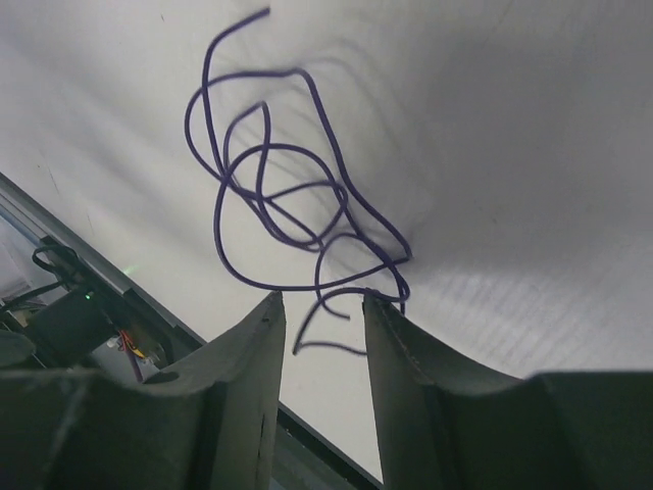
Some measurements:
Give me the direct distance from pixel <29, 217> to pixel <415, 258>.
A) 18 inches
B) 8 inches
A) 18 inches
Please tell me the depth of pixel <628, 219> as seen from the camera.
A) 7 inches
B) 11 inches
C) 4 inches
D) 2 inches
C) 4 inches
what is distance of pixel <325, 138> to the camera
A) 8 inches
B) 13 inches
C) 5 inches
C) 5 inches
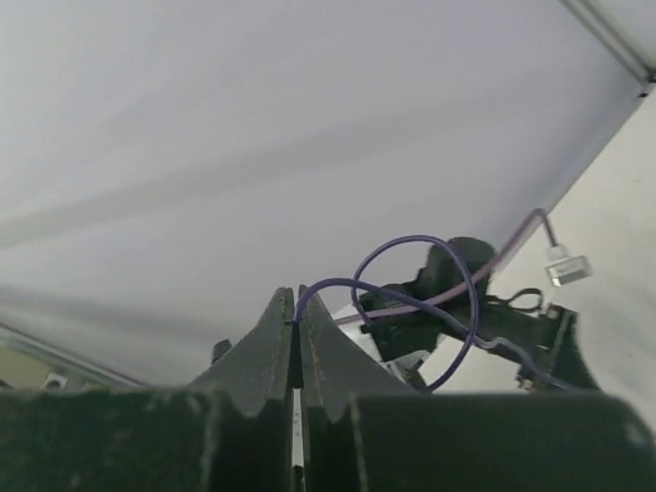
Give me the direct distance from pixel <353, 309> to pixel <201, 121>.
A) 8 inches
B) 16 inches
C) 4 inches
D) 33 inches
B) 16 inches
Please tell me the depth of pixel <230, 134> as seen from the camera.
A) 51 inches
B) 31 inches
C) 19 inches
B) 31 inches
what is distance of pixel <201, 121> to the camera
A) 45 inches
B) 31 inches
B) 31 inches
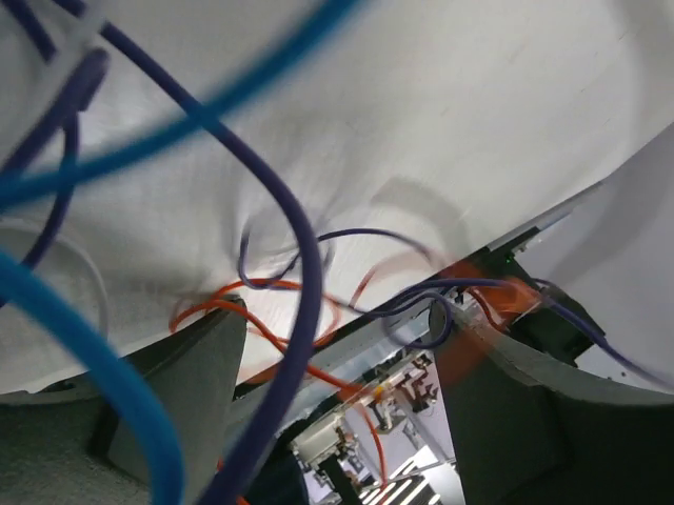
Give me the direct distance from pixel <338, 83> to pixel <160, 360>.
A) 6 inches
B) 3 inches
B) 3 inches
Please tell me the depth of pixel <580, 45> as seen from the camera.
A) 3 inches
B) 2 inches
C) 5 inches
C) 5 inches
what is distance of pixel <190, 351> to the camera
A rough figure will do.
4 inches
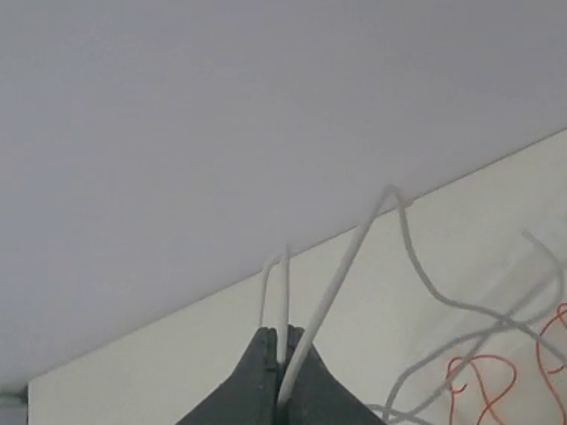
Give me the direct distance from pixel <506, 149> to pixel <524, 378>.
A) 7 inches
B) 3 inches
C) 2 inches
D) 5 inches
A) 7 inches
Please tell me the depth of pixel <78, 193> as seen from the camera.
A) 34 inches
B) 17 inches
B) 17 inches
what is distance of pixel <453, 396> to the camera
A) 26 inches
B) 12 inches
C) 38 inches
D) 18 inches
D) 18 inches
